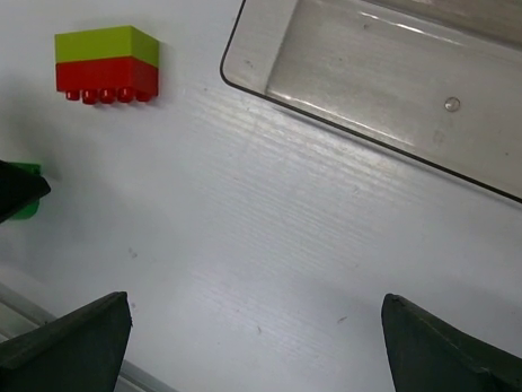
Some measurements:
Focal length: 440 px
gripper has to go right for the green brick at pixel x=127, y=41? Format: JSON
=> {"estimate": false}
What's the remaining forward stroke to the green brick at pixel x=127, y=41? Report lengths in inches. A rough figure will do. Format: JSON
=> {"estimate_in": 8}
